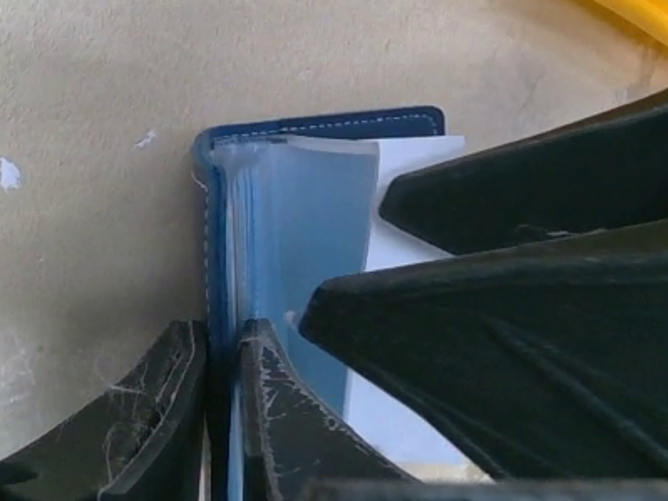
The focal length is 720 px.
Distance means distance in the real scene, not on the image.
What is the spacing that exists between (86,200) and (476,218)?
99 millimetres

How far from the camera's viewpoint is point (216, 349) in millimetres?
120

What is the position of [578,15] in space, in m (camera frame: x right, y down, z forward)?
(0.096, -0.093, 0.292)

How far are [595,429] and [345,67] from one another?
0.136 metres

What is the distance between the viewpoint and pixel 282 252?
0.195m

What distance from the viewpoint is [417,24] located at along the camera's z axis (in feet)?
0.785

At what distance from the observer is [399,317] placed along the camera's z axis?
133 millimetres

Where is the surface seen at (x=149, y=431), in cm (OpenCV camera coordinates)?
(-2.2, 2.2, 8.6)

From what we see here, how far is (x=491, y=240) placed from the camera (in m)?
0.186

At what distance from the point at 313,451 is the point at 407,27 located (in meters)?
0.184

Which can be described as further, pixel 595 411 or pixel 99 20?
pixel 99 20

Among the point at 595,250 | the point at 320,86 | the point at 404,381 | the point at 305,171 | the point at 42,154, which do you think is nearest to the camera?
the point at 595,250

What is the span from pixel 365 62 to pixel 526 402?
0.133 m

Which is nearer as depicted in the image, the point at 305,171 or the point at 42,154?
the point at 42,154

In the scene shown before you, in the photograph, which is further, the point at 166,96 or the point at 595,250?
the point at 166,96

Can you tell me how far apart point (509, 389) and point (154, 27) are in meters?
0.125

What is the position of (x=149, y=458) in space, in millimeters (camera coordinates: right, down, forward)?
(-20, 22, 77)

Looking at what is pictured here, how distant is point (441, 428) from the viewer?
137mm

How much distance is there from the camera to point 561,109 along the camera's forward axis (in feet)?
0.967

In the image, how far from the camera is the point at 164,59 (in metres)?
0.186

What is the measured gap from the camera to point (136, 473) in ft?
0.232

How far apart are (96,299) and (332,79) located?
0.097 meters

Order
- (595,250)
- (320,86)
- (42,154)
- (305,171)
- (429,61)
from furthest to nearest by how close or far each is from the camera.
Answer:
(429,61) → (320,86) → (305,171) → (42,154) → (595,250)
